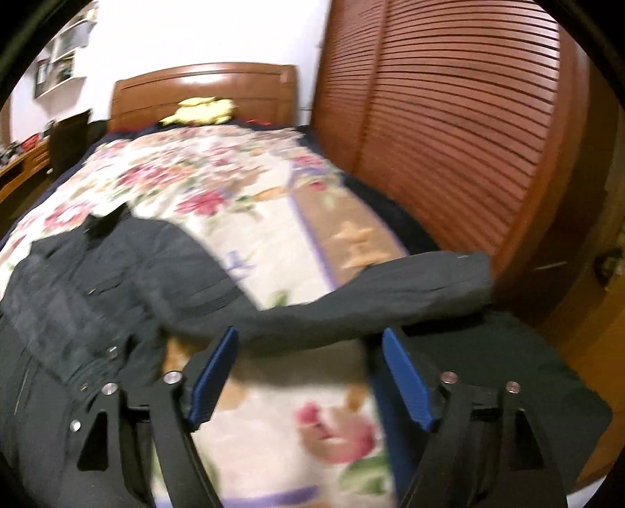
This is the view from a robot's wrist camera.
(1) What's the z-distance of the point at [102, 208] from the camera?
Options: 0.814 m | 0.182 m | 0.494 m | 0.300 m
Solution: 0.494 m
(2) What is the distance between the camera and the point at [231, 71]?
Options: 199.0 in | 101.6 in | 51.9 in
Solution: 51.9 in
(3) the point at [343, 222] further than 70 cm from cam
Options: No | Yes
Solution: No
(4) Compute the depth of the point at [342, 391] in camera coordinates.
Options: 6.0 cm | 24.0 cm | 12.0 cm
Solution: 24.0 cm
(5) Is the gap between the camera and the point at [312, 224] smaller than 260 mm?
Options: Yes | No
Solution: No
